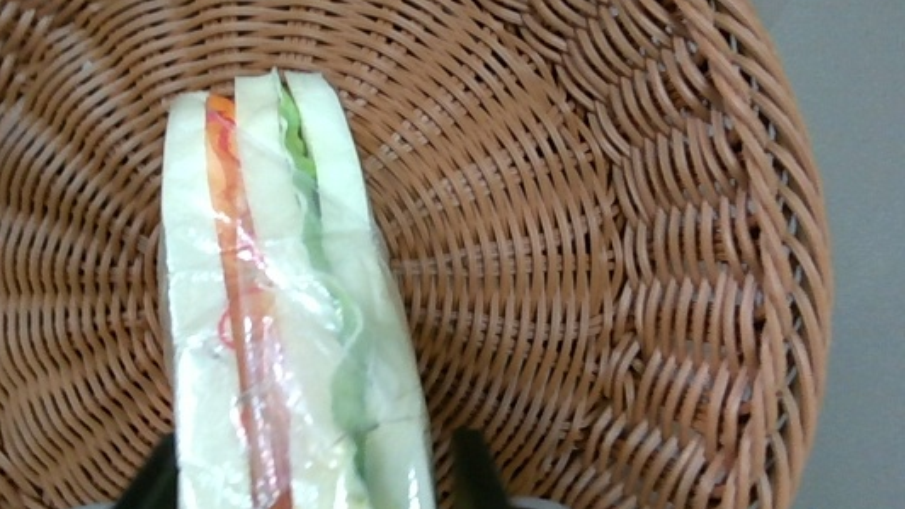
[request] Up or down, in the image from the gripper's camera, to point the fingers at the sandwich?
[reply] Up.
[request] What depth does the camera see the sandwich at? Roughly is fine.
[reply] 0.13 m.
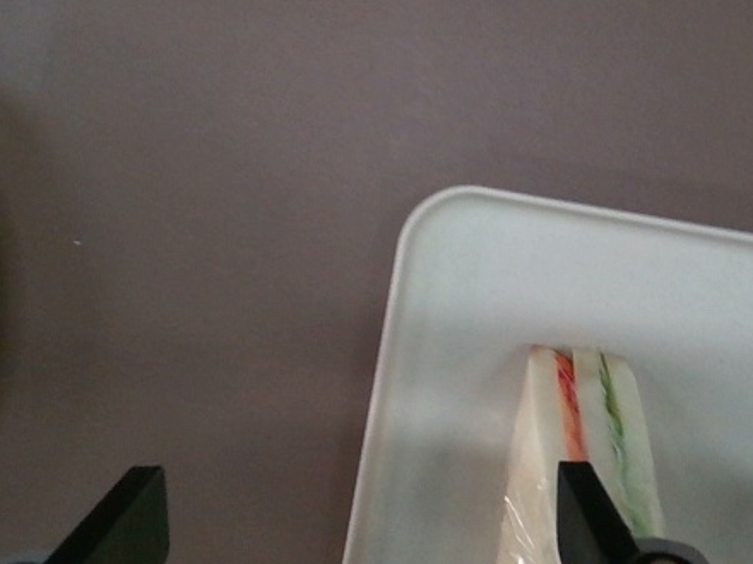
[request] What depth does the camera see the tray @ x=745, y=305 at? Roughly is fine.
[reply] 0.30 m.
